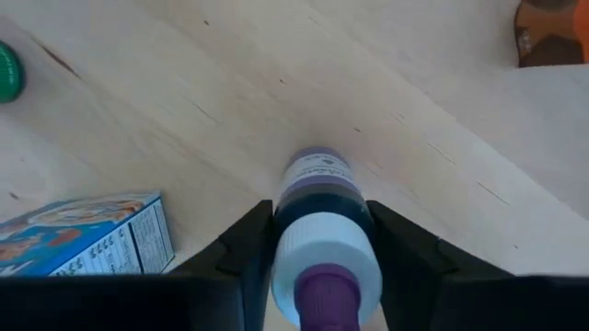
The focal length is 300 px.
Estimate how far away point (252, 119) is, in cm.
16.0
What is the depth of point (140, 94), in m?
0.16
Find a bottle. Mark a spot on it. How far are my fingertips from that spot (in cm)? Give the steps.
Where the fingertips would meet: pixel (322, 214), depth ≈ 10.9 cm
Bottle: pixel (326, 271), depth ≈ 7.0 cm
Ahead = object depth − fingertip depth = 7.0 − 10.9 = -3.9 cm
Right of the fingertips ≈ -0.3 cm
Down from the fingertips ≈ 0.7 cm
Total distance = √(ahead² + right² + down²) = √((-3.9)² + (-0.3)² + 0.7²) = 4.0 cm
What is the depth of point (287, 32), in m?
0.15
